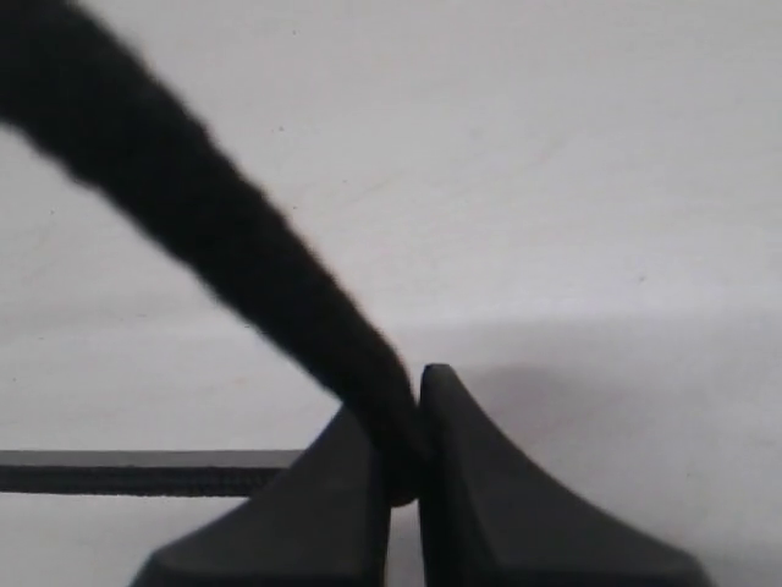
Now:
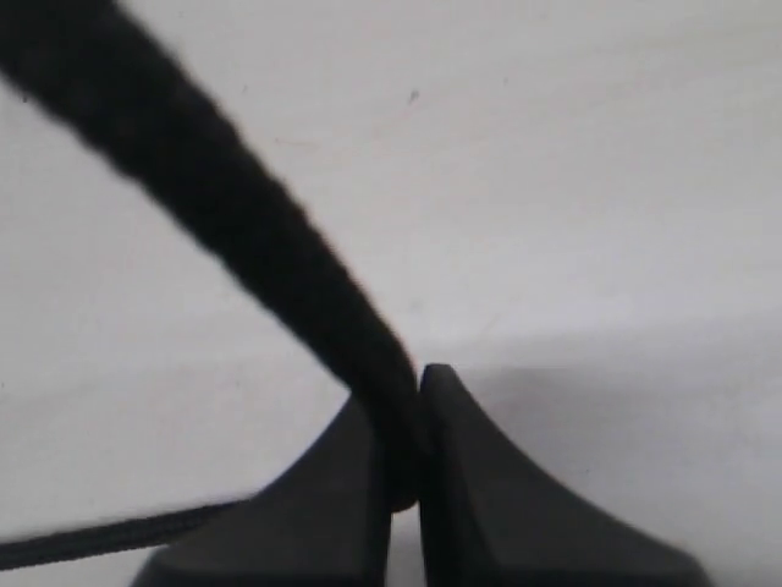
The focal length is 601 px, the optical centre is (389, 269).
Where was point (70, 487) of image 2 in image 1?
[97, 314]
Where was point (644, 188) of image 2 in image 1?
[675, 23]
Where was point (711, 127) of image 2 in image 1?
out of view
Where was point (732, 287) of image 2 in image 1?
[753, 115]
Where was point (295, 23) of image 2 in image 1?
out of view
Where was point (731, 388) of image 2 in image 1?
[747, 206]
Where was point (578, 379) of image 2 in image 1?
[602, 203]
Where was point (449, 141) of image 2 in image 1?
out of view
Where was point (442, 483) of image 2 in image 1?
on the gripper
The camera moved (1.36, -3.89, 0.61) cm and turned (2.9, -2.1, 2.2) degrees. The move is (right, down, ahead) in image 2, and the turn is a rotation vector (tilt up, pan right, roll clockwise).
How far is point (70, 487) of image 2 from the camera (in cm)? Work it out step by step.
Match in image 1: (97, 314)
Lens distortion: small
With the camera's turn undone = (97, 314) rotated by (-2.9, 2.1, -2.2) degrees = (125, 354)
Parallax in y = 354 - 487 = -133 px
Pixels from centre = 354 - 269 = 85 px
Depth = (focal length × move down - pixels from centre × move ahead) / parallax = (601 × (-3.89) - 85 × 0.61) / (-133) = (-2337.89 - 51.85) / (-133) = -2389.74 / (-133) = 18.0 cm
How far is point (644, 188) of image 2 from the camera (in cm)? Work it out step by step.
Match in image 1: (675, 23)
Lens distortion: small
With the camera's turn undone = (675, 23) rotated by (-2.9, 2.1, -2.2) degrees = (687, 43)
Parallax in y = 43 - 188 = -145 px
Pixels from centre = 43 - 269 = -226 px
Depth = (focal length × move down - pixels from centre × move ahead) / parallax = (601 × (-3.89) - (-226) × 0.61) / (-145) = (-2337.89 - (-137.86)) / (-145) = -2200.03 / (-145) = 15.2 cm
